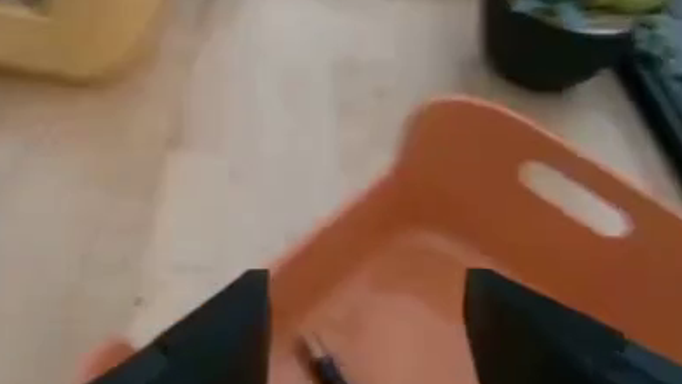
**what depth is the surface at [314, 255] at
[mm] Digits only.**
227

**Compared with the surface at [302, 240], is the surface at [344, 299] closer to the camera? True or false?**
false

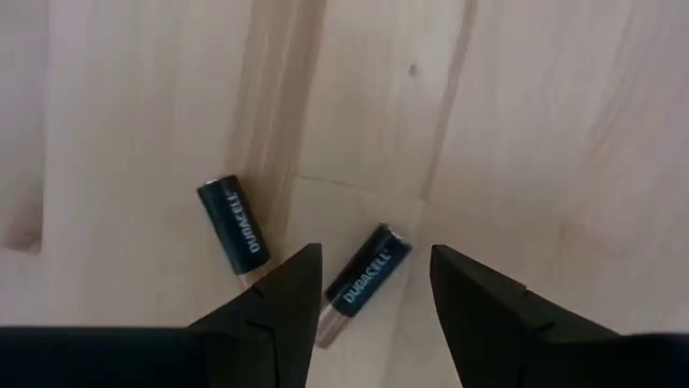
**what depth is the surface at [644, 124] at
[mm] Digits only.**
113

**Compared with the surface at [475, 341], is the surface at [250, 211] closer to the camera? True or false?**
false

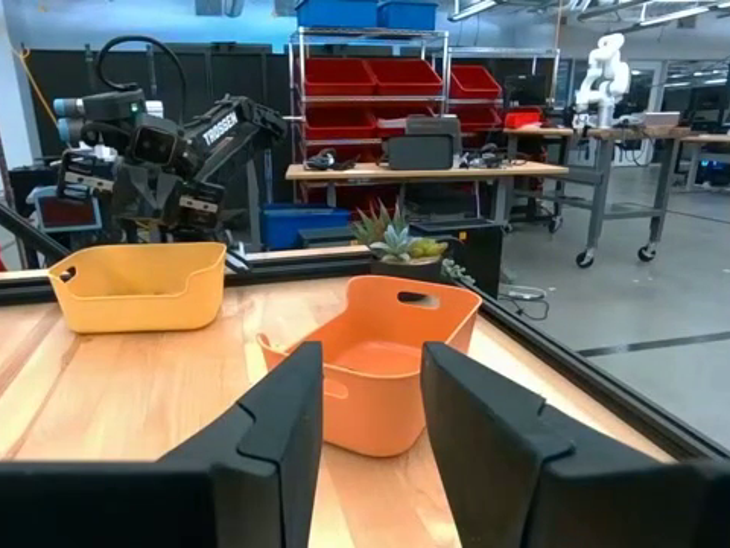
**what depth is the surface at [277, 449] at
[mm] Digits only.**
60

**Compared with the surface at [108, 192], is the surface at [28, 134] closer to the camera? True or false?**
false

